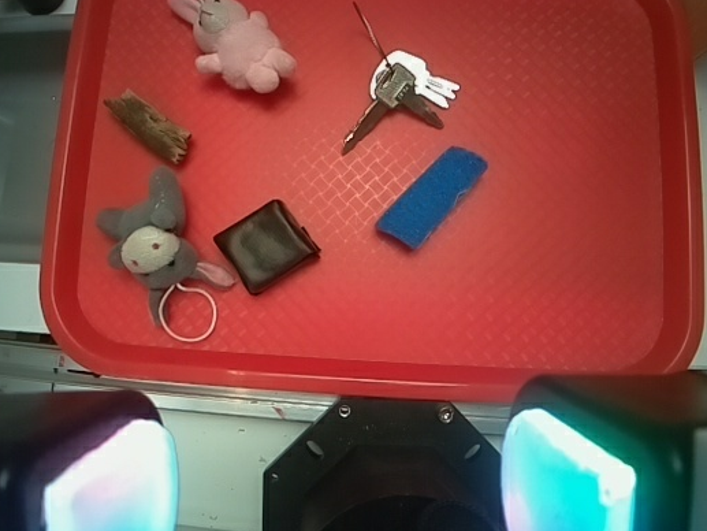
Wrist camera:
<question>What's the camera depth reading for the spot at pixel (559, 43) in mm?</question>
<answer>About 302mm.</answer>
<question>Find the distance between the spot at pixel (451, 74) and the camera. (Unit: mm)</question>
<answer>About 298mm.</answer>
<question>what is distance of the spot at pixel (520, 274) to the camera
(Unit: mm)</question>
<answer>About 290mm.</answer>
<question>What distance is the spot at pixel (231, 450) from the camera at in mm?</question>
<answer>About 281mm.</answer>
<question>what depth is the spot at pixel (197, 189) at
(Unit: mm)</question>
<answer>About 286mm.</answer>
